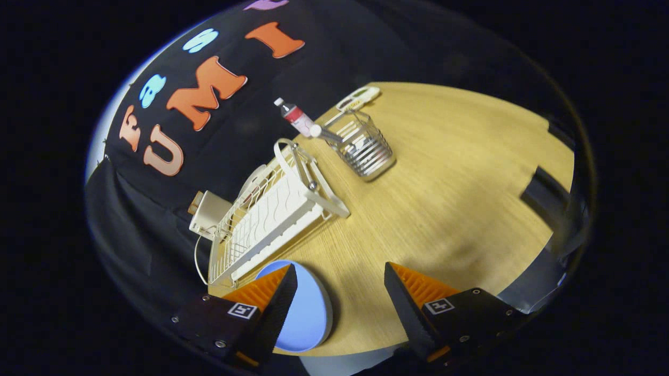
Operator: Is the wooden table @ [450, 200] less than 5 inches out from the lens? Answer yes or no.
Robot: no
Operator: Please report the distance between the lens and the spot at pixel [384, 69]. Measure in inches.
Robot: Roughly 23.8 inches from the viewpoint.
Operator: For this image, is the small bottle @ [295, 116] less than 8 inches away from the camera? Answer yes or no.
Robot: no
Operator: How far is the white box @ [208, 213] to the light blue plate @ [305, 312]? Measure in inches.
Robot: It's about 22.1 inches.
